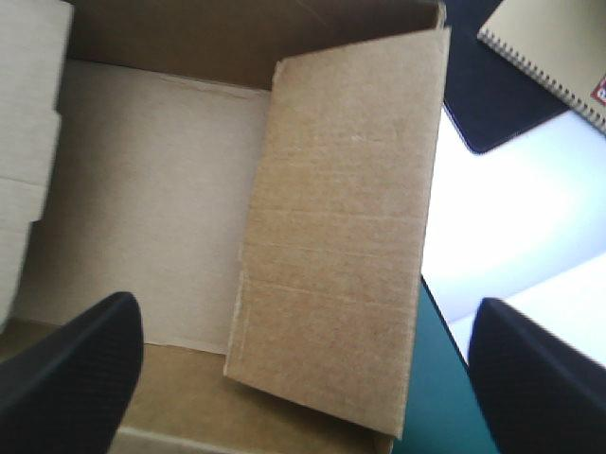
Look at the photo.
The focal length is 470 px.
Moving straight along its axis, the tool tip reaches the level of the spiral notebook at (559, 57) after 35.2 cm.
The spiral notebook at (559, 57) lies to the gripper's right.
In my own camera frame, to point at the spiral notebook at (559, 57) I have to go up.
